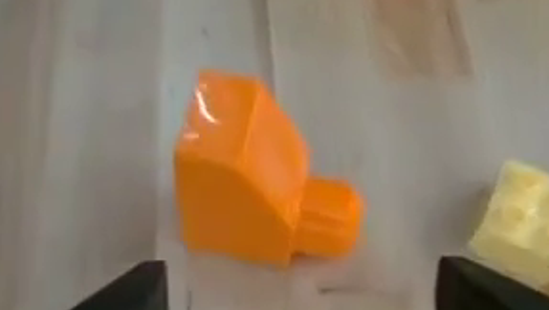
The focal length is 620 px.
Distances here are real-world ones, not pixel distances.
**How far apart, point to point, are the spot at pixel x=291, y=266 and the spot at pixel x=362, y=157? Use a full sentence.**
The straight-line distance between the spot at pixel x=291, y=266 and the spot at pixel x=362, y=157 is 5.4 centimetres.

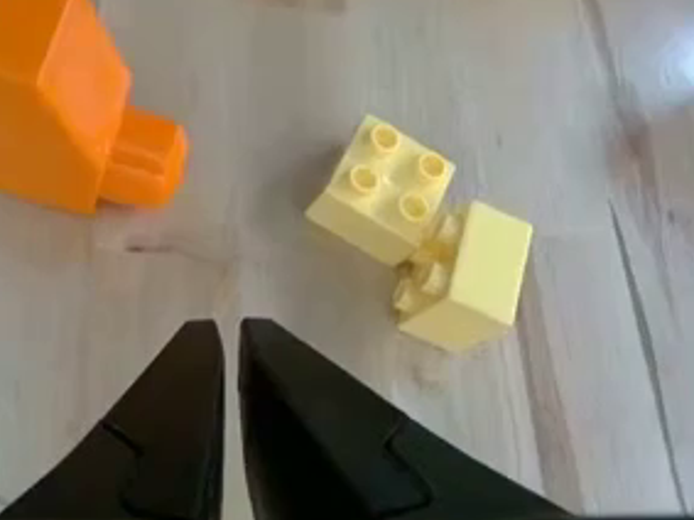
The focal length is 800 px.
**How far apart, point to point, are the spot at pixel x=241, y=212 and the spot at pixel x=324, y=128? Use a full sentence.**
The straight-line distance between the spot at pixel x=241, y=212 and the spot at pixel x=324, y=128 is 4.3 centimetres.

